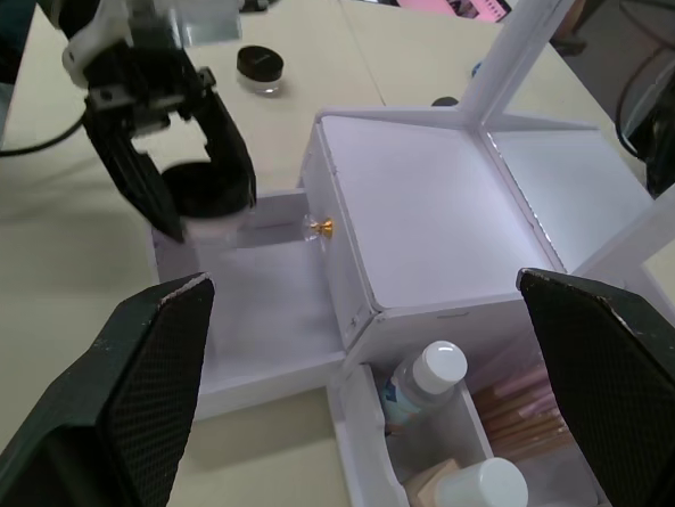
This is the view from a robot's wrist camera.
Q: Estimate how far from the lens the spot at pixel 397,247 is. (in centimeters) Reply in plain English.
A: 25.6 cm, roughly.
Q: Estimate the camera's range to the spot at pixel 556,226. (in centimeters) Reply in plain English.
A: I'd estimate 29.4 cm.
Q: Which lies at a shorter distance from the camera: the spot at pixel 199,120 or the spot at pixel 508,181? Reply in plain English.
A: The spot at pixel 199,120 is closer.
Q: When you look at this photo, can you tell me which of the two, the spot at pixel 405,138 or the spot at pixel 421,497, is positioned farther away from the camera that took it? Reply in plain English.
A: That would be the spot at pixel 405,138.
